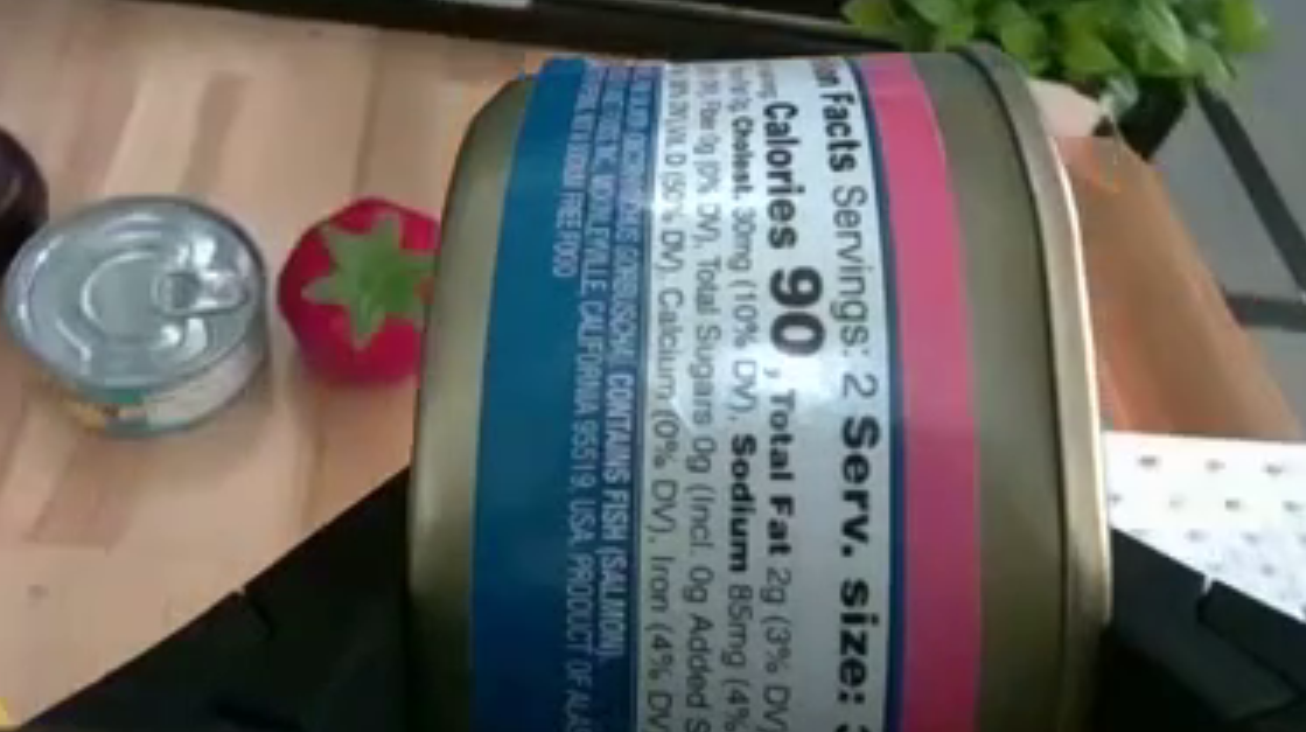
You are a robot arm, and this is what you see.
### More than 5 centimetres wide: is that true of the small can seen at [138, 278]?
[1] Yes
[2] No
1

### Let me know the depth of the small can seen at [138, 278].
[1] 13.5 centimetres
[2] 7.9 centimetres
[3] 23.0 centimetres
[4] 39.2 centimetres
4

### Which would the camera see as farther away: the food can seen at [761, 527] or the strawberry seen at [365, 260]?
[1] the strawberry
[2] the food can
1

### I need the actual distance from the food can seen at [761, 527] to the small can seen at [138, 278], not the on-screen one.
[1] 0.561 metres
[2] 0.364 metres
2

